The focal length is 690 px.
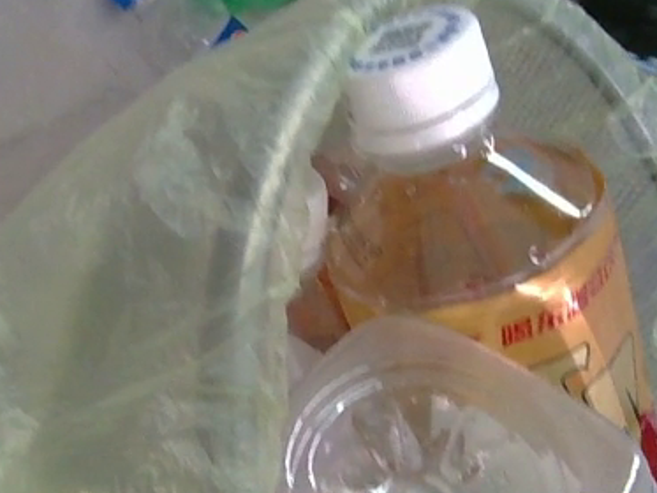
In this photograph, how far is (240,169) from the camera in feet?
0.378

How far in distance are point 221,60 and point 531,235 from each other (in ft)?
0.235

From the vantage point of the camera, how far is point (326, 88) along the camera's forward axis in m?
0.129

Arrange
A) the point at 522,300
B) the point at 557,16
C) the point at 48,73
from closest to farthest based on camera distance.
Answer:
1. the point at 522,300
2. the point at 557,16
3. the point at 48,73

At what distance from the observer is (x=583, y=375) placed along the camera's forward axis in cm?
15.4

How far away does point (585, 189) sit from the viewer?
15.8 cm

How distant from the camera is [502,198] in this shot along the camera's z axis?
5.87 inches

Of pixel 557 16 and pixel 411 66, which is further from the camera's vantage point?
pixel 557 16

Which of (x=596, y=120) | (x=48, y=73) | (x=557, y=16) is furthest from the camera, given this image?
(x=48, y=73)

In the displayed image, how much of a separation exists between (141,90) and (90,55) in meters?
0.040

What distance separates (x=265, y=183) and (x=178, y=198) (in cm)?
1.5

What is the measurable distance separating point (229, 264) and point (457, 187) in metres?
0.058

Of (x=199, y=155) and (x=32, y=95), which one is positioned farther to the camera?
(x=32, y=95)

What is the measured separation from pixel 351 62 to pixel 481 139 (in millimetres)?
31

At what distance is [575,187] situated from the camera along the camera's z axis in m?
0.157

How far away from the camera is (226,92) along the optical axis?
125 millimetres

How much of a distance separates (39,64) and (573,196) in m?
0.346

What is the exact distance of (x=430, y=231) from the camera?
0.486 ft

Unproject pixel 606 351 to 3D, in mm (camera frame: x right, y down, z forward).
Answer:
(60, 23, 157)

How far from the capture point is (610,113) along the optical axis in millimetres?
248

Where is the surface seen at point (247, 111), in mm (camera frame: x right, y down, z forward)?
(-14, -24, 121)

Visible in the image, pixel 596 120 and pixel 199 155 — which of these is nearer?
pixel 199 155

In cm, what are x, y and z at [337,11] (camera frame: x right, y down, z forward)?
(0.1, -4.6, 14.0)
